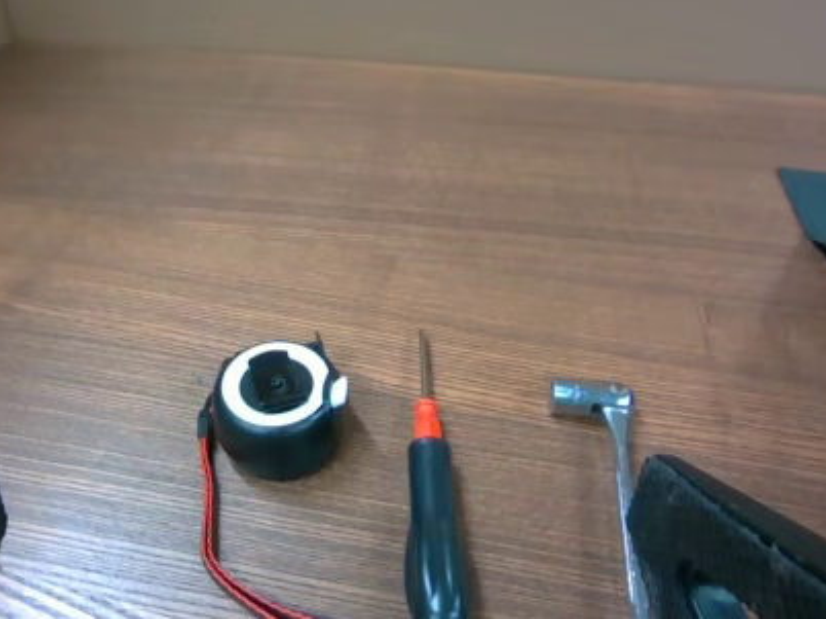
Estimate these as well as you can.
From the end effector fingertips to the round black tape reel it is 18.0 cm.
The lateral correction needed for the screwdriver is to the right.
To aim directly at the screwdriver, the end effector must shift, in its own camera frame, down.
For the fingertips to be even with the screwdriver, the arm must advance 7.7 cm.
